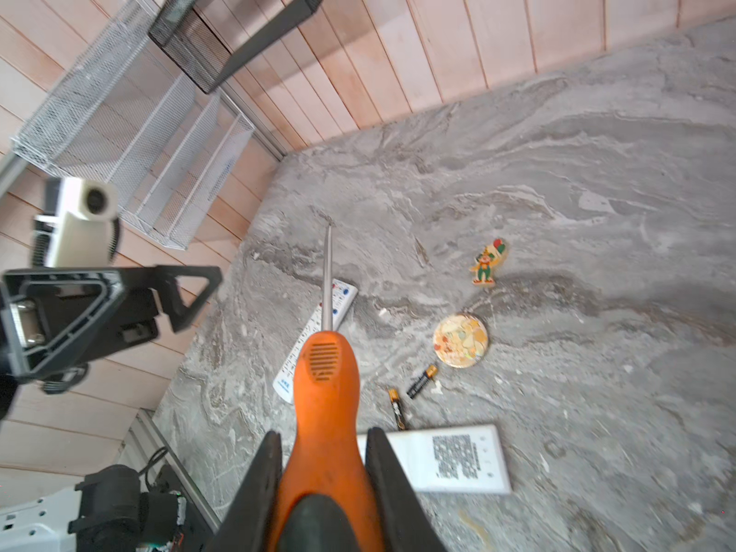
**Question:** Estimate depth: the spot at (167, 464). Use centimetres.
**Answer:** Roughly 50.9 centimetres.

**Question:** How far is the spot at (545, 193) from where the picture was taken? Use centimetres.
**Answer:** Its depth is about 39.5 centimetres.

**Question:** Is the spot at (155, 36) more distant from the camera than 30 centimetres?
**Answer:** Yes

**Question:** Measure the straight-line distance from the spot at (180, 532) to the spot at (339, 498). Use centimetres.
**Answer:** About 53.6 centimetres, straight-line.

